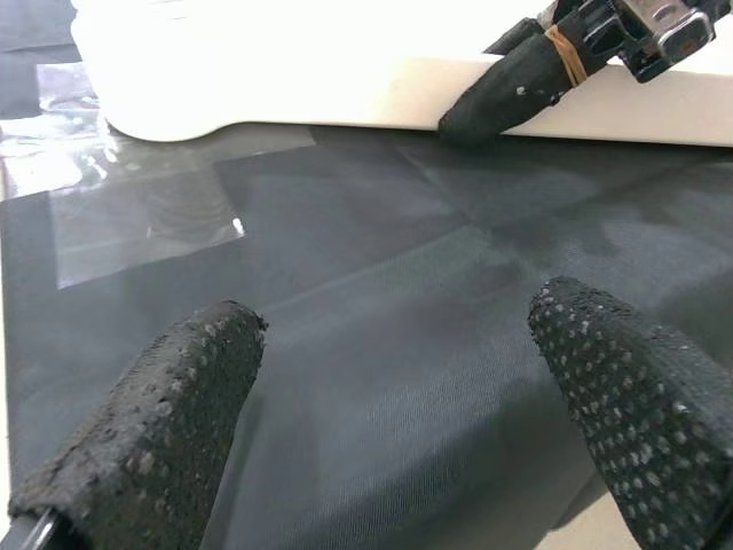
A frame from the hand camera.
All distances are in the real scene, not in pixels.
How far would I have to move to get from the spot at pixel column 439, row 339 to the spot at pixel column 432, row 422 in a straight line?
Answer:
4 centimeters
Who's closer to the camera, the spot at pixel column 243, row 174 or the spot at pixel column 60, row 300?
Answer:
The spot at pixel column 60, row 300
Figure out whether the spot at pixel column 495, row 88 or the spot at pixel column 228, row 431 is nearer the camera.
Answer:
The spot at pixel column 228, row 431
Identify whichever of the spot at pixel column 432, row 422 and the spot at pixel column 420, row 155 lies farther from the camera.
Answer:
The spot at pixel column 420, row 155
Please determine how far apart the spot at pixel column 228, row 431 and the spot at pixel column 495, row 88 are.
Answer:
18 centimeters
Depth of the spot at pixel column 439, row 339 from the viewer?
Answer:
16 centimeters
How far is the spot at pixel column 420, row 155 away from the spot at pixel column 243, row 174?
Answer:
9 centimeters
